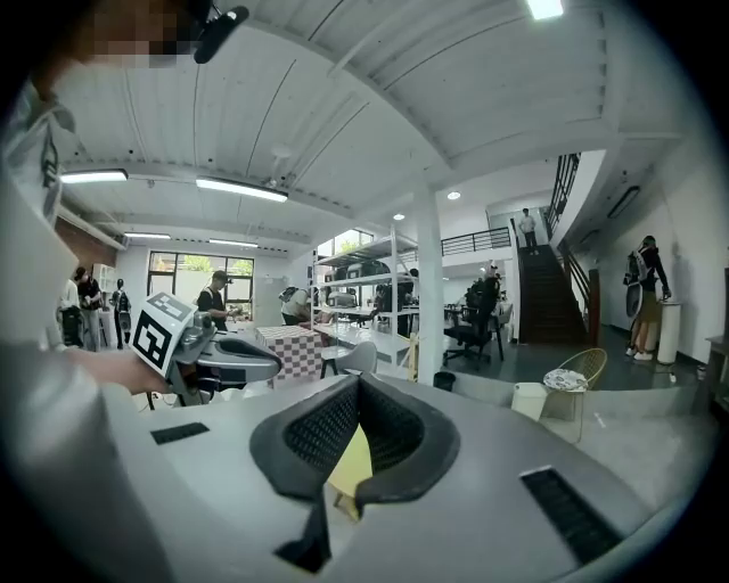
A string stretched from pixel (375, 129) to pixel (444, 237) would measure 6.92 m.
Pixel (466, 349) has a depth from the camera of 2.03 m.
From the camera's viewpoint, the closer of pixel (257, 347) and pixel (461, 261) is pixel (257, 347).
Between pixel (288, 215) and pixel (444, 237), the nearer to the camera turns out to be pixel (288, 215).
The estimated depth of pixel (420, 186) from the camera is 2.02 m.
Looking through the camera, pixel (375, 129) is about 1.38 m away.
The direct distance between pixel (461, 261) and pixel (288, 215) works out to 6.75 m.
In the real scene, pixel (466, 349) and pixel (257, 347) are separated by 2.49 m, point to point.
